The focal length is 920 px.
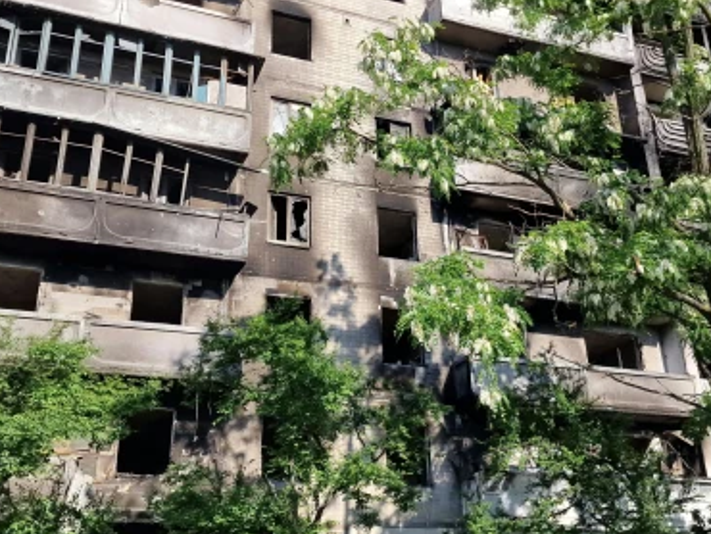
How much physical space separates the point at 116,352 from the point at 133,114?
5.67m

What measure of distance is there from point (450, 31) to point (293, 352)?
13.8 meters

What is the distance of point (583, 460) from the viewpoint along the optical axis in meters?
19.3

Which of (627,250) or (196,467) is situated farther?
(196,467)

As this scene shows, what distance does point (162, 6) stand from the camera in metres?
23.2

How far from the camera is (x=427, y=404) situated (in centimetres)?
1940

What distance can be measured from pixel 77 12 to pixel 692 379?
17974 millimetres

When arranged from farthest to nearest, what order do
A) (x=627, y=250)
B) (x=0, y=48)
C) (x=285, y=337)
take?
1. (x=0, y=48)
2. (x=285, y=337)
3. (x=627, y=250)

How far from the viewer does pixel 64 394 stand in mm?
16153

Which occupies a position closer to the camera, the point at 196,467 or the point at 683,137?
the point at 196,467

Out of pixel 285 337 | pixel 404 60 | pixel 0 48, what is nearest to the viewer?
pixel 404 60

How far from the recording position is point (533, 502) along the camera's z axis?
20233 mm

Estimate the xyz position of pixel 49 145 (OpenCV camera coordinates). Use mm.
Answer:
(-7034, -2849, 21833)

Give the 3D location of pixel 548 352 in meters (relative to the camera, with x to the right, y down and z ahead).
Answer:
(4.25, 1.87, 20.09)

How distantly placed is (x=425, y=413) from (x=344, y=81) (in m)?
10.2

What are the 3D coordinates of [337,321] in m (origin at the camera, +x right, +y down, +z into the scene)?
(-0.41, 1.30, 22.44)

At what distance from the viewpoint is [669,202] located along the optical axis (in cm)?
1171

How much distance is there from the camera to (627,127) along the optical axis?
1101 inches

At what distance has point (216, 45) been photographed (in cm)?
2325

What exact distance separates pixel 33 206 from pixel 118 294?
8.94 ft

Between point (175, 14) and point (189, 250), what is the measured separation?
639cm

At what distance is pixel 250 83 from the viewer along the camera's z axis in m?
24.1

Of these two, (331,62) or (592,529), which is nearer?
(592,529)
